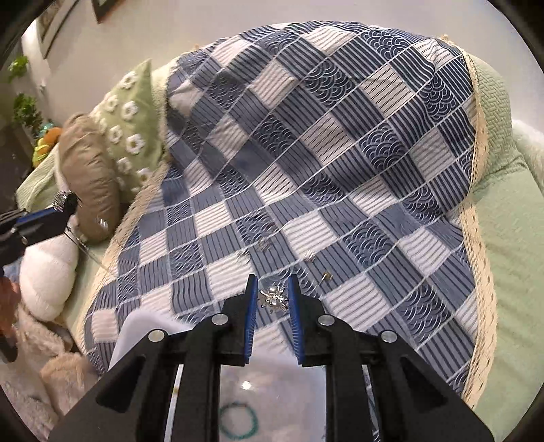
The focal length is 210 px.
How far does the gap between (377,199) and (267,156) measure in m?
0.24

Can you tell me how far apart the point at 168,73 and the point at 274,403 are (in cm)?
68.6

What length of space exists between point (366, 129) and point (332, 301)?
0.29m

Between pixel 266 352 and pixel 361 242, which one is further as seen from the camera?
pixel 361 242

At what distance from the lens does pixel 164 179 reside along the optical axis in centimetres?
47.6

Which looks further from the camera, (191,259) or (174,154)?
(174,154)

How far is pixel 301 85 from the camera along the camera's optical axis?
1.001 feet

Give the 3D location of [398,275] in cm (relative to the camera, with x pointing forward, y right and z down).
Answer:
(26.9, 19.3, 7.4)

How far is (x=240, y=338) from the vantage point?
7.3cm

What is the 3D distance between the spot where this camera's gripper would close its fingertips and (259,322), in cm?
17.7

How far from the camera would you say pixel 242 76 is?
331mm

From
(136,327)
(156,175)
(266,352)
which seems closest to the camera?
(266,352)

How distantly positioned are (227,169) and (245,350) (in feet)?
1.44

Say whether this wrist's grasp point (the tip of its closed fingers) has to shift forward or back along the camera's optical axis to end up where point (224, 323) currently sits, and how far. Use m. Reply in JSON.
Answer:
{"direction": "back", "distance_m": 0.052}

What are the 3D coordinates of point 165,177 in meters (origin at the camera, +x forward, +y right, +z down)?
(0.480, -0.270, -0.127)

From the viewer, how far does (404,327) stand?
0.22 m

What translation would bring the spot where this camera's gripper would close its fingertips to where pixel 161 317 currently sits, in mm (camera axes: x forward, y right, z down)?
(99, -144, 83)

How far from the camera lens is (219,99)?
14.58 inches

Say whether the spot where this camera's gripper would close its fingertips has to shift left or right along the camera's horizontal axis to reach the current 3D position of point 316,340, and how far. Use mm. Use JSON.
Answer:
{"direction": "right", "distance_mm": 17}

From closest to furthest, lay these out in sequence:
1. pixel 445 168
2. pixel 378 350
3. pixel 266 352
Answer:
pixel 378 350 → pixel 266 352 → pixel 445 168

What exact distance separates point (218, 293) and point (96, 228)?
378 mm

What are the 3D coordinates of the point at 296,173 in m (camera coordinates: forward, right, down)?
(0.411, 0.052, -0.107)

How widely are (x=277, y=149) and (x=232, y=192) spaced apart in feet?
0.49

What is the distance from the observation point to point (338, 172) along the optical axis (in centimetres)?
37.0

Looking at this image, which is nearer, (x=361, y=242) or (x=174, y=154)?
(x=361, y=242)

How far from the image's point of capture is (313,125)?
0.34m

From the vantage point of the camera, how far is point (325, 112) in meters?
0.32
